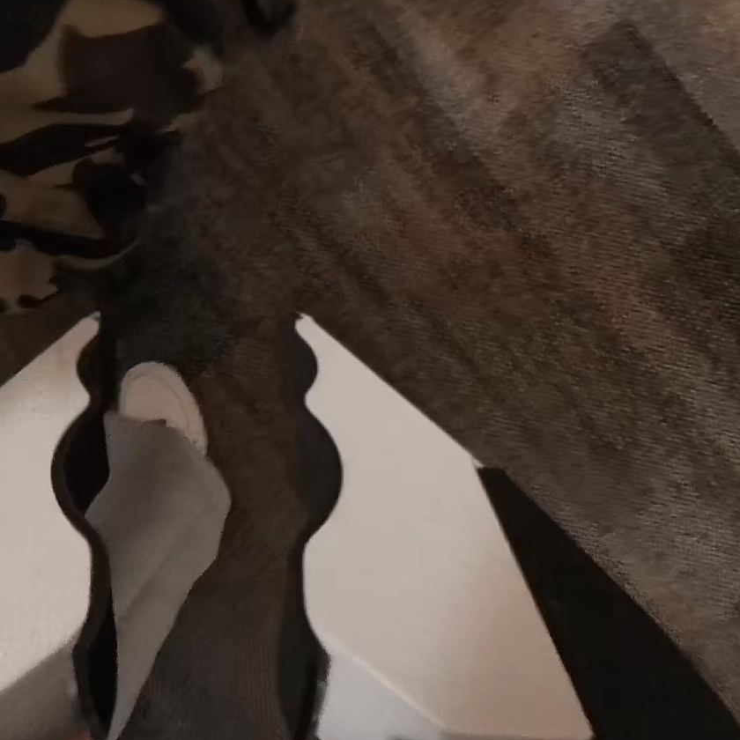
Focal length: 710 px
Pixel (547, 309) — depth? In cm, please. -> Its depth is about 99.5 centimetres.
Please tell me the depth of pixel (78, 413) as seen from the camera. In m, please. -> Around 0.095 metres.
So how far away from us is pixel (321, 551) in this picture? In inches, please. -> It's roughly 3.2 inches from the lens.
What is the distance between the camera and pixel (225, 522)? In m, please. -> Roughly 0.913 metres from the viewpoint.
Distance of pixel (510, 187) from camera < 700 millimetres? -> No.
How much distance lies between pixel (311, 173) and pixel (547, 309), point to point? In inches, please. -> The distance is about 13.8 inches.
